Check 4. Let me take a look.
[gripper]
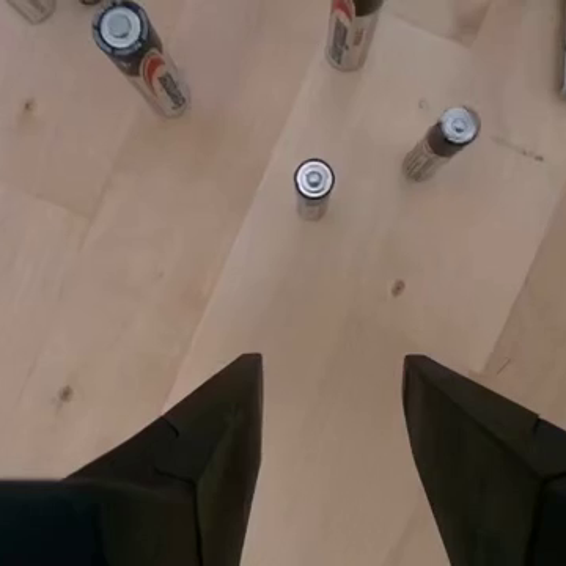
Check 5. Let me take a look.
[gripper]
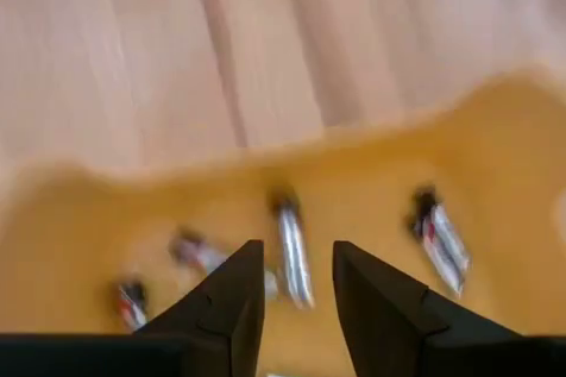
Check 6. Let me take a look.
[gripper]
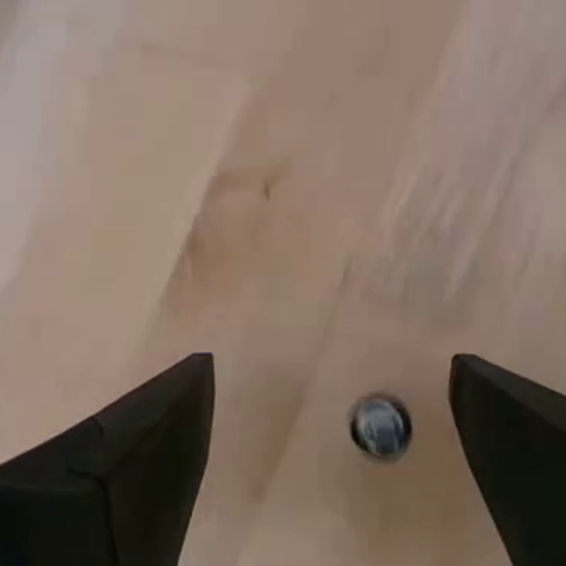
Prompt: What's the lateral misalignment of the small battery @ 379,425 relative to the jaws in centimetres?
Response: Right by 0.3 centimeters

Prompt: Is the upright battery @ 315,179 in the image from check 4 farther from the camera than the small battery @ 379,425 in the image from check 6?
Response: Yes

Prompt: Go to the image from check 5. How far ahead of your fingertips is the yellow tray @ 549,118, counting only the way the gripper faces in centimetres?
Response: About 10.8 centimeters

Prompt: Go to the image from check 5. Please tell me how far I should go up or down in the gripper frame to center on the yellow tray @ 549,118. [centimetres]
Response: Up by 2.4 centimeters

